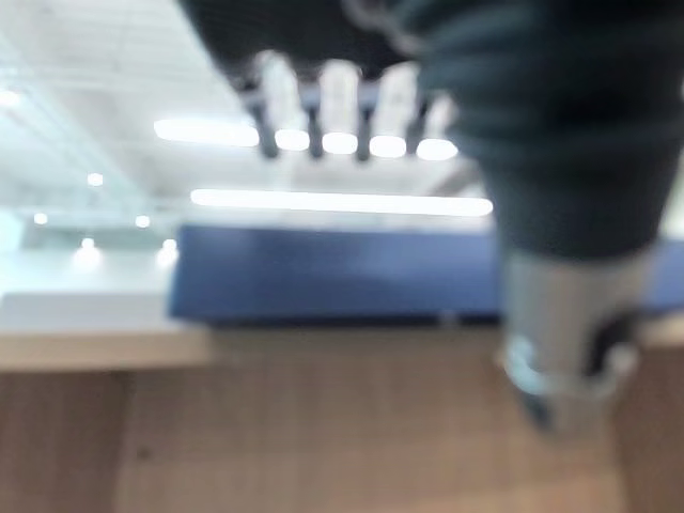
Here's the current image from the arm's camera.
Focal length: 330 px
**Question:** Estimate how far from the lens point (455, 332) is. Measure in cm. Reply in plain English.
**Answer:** Close to 16.0 centimeters.

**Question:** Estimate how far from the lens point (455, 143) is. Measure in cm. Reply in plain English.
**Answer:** Close to 7.9 centimeters.

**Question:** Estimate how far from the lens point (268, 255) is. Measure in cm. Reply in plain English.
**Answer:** Close to 13.9 centimeters.

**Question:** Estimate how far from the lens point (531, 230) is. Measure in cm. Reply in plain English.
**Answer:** Close to 9.2 centimeters.

